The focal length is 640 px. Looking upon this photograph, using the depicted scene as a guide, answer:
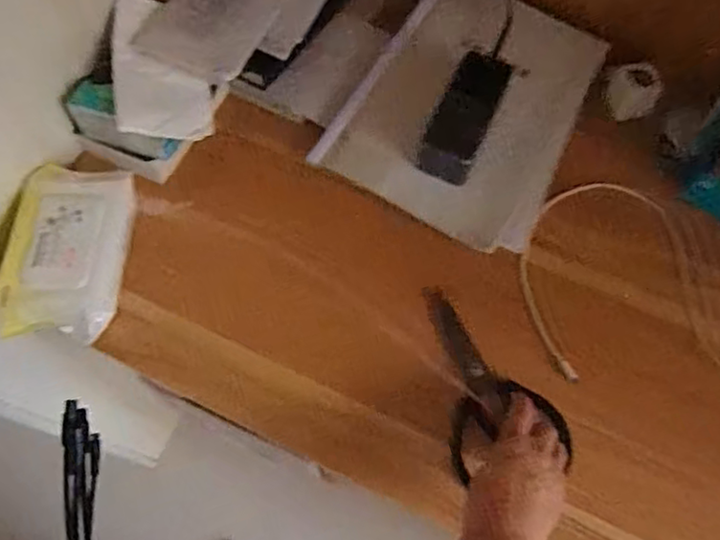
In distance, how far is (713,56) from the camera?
672 mm

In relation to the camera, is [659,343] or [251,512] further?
[251,512]

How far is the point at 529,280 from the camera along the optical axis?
0.646m

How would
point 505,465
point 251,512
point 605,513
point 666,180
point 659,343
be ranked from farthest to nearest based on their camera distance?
point 251,512 → point 666,180 → point 659,343 → point 605,513 → point 505,465

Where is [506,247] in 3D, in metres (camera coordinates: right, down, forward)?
(0.151, -0.023, 0.655)

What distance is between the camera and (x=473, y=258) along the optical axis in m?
0.654

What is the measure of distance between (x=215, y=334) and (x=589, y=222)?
0.396 meters

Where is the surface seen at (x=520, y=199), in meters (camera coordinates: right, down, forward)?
(0.172, -0.075, 0.677)

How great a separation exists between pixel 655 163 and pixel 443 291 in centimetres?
30.3

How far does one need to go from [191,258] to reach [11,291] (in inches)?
6.53

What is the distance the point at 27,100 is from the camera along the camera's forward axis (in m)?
0.587

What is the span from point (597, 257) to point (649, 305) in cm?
6.9

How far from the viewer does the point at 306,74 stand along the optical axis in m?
0.738

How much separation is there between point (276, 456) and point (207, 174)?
81.9cm

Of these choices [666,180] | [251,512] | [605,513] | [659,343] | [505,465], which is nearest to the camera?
[505,465]

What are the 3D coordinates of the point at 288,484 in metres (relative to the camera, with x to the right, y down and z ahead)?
(-0.146, 0.443, 1.325)

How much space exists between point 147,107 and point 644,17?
21.28 inches

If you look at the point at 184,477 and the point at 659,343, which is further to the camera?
the point at 184,477

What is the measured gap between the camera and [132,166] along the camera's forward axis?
688 mm

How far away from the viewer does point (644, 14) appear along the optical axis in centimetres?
69.5

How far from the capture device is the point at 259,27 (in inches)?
25.86

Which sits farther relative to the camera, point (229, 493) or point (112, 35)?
point (229, 493)

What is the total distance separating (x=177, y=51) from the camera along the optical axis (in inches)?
25.82
